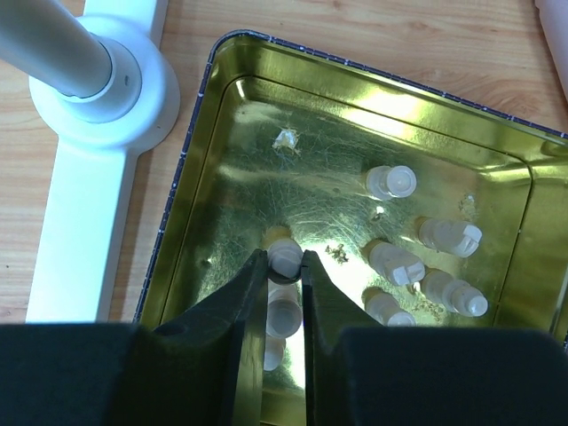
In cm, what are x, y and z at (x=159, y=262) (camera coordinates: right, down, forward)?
(-4.7, 1.9, 14.7)

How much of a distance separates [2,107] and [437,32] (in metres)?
0.224

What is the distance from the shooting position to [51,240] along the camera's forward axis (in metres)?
0.172

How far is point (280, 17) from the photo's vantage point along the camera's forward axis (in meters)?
0.195

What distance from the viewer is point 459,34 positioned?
20.0cm

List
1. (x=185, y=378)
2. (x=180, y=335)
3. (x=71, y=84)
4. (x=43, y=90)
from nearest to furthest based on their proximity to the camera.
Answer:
1. (x=185, y=378)
2. (x=180, y=335)
3. (x=71, y=84)
4. (x=43, y=90)

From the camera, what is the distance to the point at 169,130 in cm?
19.2

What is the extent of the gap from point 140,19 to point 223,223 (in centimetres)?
10.0

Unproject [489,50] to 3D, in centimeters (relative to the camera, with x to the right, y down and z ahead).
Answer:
(11.2, -8.9, 20.1)

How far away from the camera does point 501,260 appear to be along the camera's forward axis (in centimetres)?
19.8

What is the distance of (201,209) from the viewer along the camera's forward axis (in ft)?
0.626

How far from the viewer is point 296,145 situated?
0.193 m

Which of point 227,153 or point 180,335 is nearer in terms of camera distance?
point 180,335

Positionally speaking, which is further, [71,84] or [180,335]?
[71,84]

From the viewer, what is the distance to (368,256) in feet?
0.645

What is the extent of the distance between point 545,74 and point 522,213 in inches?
3.10

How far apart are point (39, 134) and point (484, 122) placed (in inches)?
8.18

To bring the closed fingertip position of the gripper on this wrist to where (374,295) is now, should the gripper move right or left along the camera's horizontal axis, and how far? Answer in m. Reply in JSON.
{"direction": "right", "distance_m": 0.045}

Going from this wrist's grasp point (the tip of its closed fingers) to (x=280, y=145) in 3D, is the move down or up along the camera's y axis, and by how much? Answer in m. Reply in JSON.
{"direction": "up", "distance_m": 0.053}

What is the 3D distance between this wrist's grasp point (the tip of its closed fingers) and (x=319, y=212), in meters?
0.052

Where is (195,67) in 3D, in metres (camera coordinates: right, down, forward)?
(-0.044, -0.073, 0.193)

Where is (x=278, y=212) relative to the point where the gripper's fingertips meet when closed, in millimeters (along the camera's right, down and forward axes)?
(-4, -19, 44)

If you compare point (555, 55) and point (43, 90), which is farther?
point (555, 55)

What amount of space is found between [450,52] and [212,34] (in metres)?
0.126

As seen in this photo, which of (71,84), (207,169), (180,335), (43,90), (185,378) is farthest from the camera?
(207,169)

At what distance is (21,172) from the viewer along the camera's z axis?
7.51 inches

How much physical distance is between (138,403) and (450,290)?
15.9cm
